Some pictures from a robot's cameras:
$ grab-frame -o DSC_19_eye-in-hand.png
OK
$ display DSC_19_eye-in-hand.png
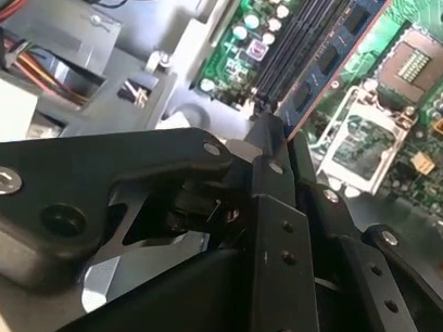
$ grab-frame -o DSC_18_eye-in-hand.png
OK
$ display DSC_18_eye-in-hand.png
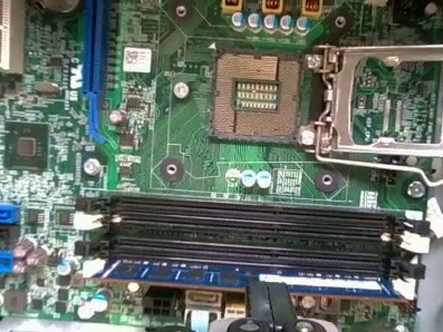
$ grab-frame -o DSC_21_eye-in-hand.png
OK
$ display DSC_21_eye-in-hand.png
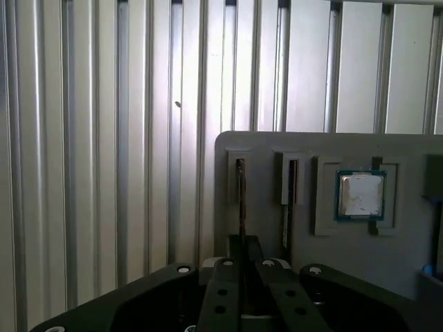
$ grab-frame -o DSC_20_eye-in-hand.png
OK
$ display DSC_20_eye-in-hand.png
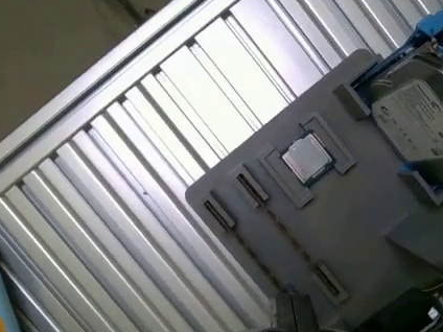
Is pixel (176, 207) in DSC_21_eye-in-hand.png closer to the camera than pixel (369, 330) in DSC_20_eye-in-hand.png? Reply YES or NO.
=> YES
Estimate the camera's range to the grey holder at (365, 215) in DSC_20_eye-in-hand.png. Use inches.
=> around 14 in
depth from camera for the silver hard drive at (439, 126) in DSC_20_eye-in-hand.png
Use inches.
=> around 10 in
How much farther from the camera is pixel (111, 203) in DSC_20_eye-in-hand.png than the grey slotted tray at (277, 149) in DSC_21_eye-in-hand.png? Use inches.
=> 7 in
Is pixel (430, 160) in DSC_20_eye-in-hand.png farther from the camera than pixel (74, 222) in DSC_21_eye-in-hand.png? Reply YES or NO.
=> YES
